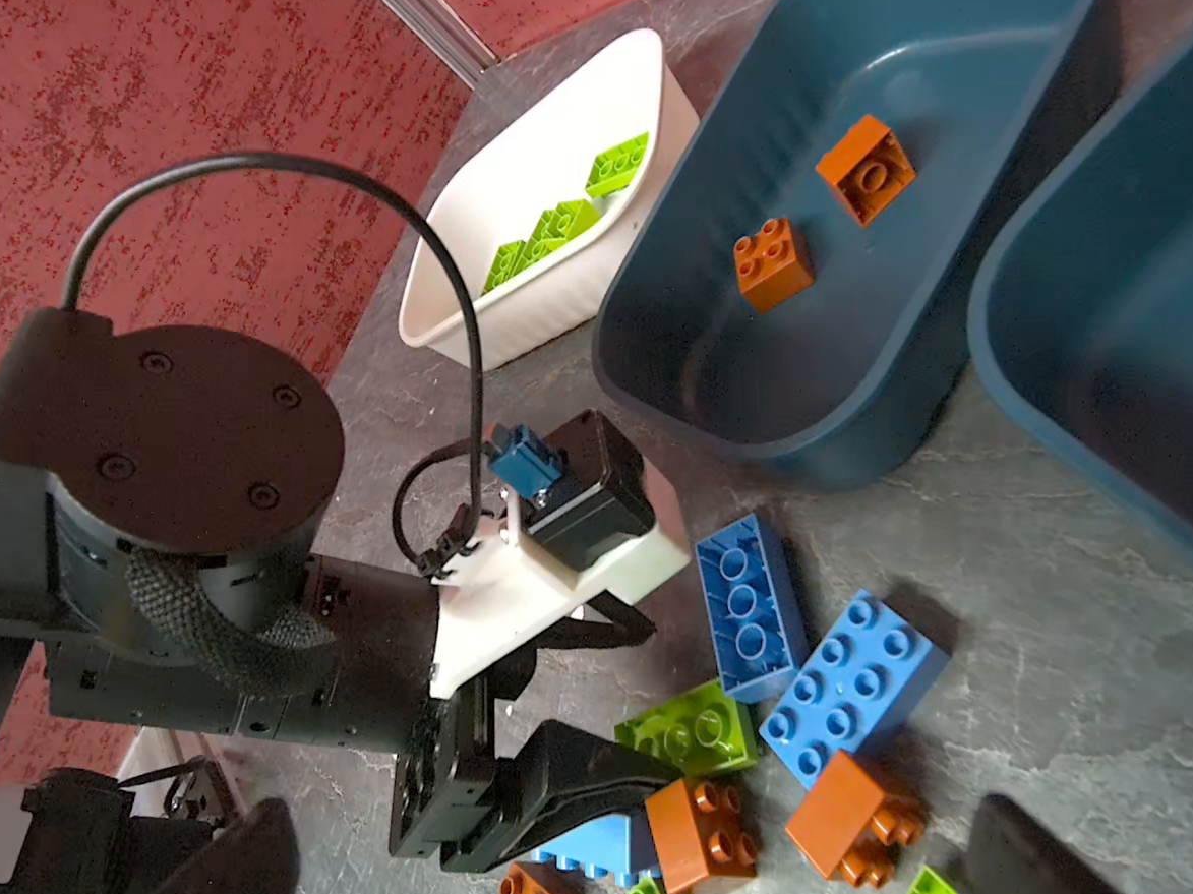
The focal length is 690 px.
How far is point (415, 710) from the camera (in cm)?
22.4
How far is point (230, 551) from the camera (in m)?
0.145
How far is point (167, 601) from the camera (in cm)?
14.8
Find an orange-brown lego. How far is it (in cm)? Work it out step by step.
Pixel: (871, 171)
Edge pixels: (842, 140), (894, 199)
Span in the image = √((894 - 842)² + (199 - 140)²) = 79 px
True span ≈ 3.9 cm
Depth = focal length × true span / span in the image = 690 × 3.9 / 79 = 34.1 cm
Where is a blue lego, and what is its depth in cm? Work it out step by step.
Pixel: (871, 670)
Edge pixels: (793, 771), (906, 623)
Span in the image = √((906 - 793)² + (771 - 623)²) = 186 px
True span ≈ 6.1 cm
Depth = focal length × true span / span in the image = 690 × 6.1 / 186 = 22.6 cm
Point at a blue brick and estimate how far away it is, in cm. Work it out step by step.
Pixel: (742, 556)
Edge pixels: (734, 523), (772, 697)
Span in the image = √((772 - 734)² + (697 - 523)²) = 178 px
True span ≈ 7.0 cm
Depth = focal length × true span / span in the image = 690 × 7.0 / 178 = 27.1 cm
